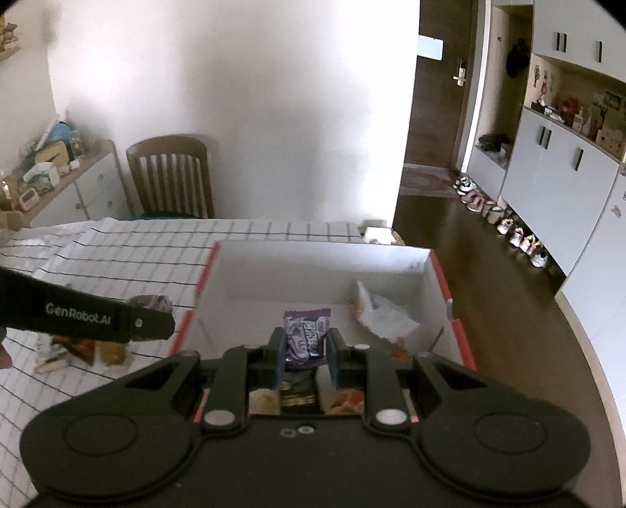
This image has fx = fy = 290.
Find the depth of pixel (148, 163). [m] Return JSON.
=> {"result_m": 1.09}
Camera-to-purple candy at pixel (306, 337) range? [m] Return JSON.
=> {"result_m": 0.13}
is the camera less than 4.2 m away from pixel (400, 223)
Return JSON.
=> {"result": true}
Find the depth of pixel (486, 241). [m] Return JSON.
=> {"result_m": 1.81}
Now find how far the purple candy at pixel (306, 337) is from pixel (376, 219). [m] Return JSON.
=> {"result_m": 1.25}
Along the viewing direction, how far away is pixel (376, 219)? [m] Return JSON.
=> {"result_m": 1.31}
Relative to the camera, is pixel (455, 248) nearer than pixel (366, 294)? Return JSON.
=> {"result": false}
